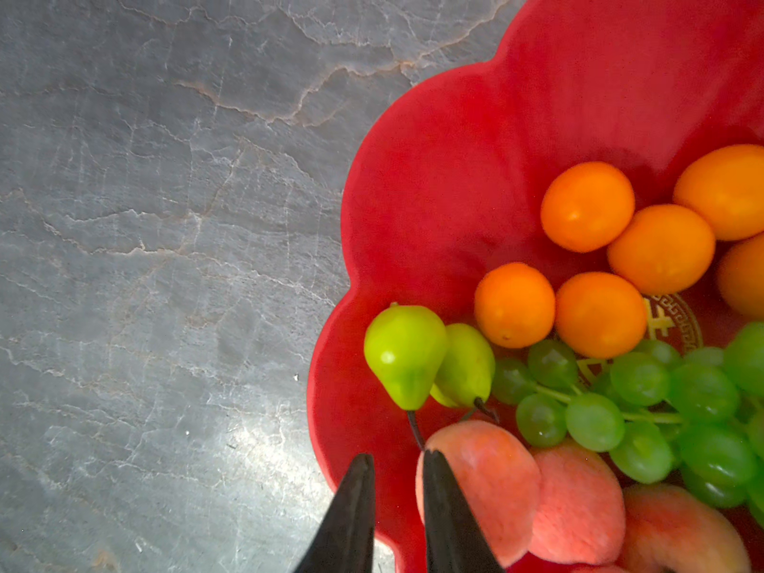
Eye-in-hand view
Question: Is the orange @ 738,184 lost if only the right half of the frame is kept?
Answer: no

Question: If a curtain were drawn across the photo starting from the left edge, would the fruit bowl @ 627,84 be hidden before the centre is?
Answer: no

